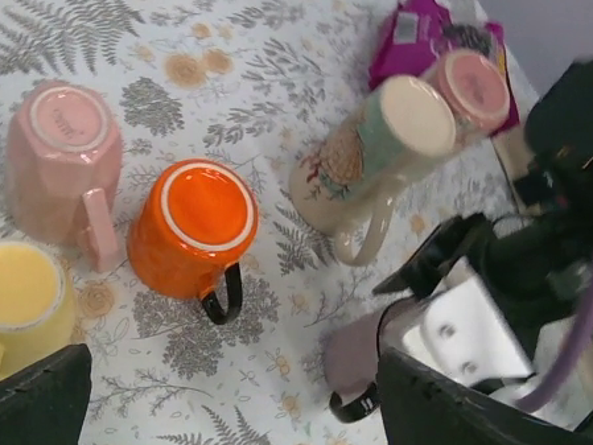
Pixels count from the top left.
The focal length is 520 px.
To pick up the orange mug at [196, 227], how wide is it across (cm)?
7.6 centimetres

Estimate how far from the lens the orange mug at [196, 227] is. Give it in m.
0.363 metres

